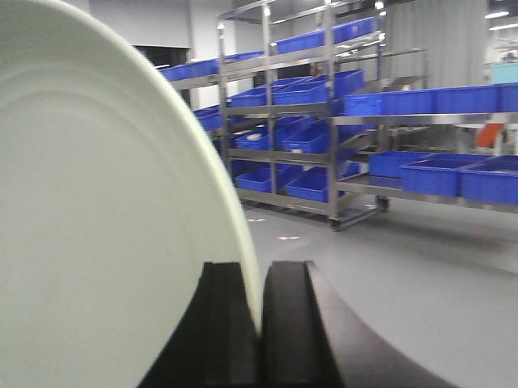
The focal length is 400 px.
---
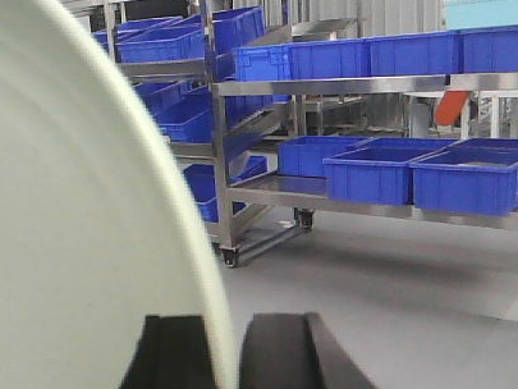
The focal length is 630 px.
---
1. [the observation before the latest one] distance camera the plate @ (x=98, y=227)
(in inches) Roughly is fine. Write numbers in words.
Six inches.
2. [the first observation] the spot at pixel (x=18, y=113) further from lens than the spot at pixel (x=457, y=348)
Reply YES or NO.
NO.
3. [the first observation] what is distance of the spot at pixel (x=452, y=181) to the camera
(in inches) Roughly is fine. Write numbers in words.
Eighty-seven inches.
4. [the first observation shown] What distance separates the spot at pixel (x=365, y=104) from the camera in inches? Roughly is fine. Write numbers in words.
One hundred two inches.
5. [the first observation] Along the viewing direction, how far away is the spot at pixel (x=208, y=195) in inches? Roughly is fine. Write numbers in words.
Five inches.
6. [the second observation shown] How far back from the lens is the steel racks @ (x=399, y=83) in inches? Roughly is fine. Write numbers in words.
Ninety-three inches.
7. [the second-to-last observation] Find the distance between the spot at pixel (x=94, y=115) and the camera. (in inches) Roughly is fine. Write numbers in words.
Six inches.
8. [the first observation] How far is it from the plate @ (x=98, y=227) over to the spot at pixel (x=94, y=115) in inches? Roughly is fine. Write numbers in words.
Two inches.
